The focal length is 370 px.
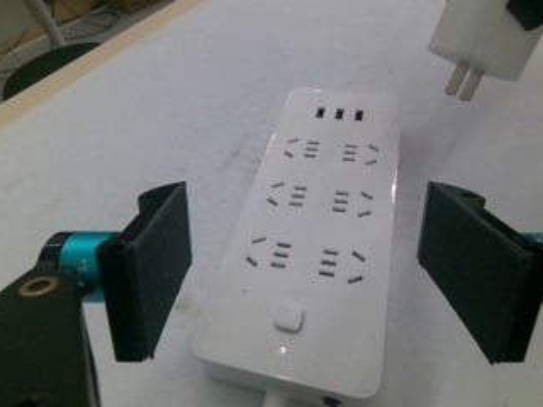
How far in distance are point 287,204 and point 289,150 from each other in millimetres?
48

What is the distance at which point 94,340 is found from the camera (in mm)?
208

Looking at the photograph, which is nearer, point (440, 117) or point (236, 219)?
point (236, 219)

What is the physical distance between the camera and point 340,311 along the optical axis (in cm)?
17.2

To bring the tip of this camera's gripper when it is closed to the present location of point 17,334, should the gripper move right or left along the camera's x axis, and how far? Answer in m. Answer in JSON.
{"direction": "left", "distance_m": 0.049}

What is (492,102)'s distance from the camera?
0.996ft

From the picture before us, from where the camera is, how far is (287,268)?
0.190m

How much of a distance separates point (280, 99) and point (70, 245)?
286 mm

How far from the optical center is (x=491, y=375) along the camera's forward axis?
0.568ft

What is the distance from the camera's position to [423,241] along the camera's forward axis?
0.119 meters

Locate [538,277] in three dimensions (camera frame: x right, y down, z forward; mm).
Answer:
(51, 14, 69)

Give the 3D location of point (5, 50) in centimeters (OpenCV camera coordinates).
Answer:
(-149.3, -86.4, 206.3)

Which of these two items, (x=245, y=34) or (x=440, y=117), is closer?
(x=440, y=117)

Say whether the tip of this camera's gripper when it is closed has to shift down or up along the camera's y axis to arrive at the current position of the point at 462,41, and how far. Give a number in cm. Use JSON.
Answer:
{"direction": "up", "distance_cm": 7.5}

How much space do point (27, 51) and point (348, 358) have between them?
2548 mm

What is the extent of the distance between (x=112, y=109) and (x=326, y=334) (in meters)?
0.310

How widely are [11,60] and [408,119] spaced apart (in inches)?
98.11

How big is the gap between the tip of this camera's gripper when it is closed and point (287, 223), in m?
0.098

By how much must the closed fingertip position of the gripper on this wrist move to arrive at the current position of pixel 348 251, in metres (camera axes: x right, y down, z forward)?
(0.030, 0.023, 0.081)

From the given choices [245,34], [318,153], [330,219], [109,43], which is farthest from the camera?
[109,43]

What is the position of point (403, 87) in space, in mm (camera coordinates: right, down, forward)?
(119, -105, 332)

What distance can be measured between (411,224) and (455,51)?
0.107 metres

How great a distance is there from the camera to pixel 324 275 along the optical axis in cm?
18.6

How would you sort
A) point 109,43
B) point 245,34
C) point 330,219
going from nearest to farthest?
point 330,219, point 245,34, point 109,43

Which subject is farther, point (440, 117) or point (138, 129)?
point (138, 129)

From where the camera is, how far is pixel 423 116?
302 mm

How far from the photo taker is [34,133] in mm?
354
